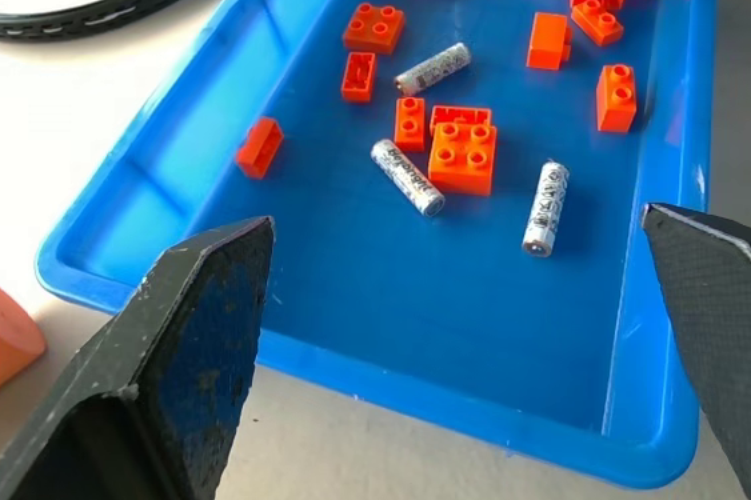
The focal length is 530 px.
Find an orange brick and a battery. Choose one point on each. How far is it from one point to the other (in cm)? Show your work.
Orange brick: at (615, 91), depth ≈ 25.6 cm
Battery: at (390, 158), depth ≈ 26.2 cm
Gap across the image ≈ 11.4 cm
Depth gap = 26.2 − 25.6 = 0.6 cm
Distance = √(gap across the image² + depth gap²) = √(11.4² + 0.6²) = 11.4 cm
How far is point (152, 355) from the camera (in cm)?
5.9
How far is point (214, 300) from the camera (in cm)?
7.2
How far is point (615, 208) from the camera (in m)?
0.247
